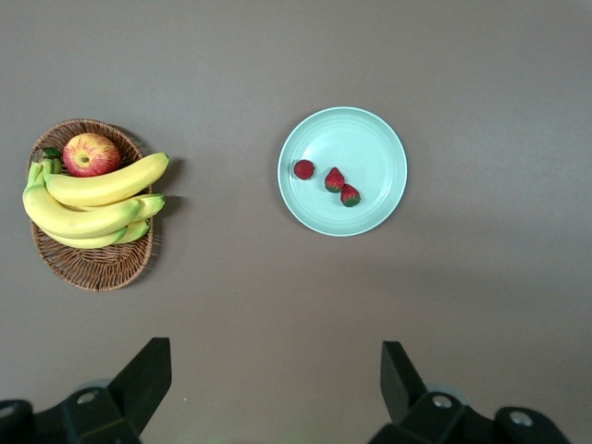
What's the 3D distance the pale mint-green plate at pixel [350, 139] to the wicker basket at pixel [105, 268] (meters)?
Approximately 0.465 meters
i wonder if the pale mint-green plate is wider than 0.09 meters
True or false?
True
What's the depth to the red strawberry at pixel [334, 180] (meters)?
Approximately 0.550 meters
How far away from the viewer does the wicker basket sit (meters)?
Approximately 0.612 meters
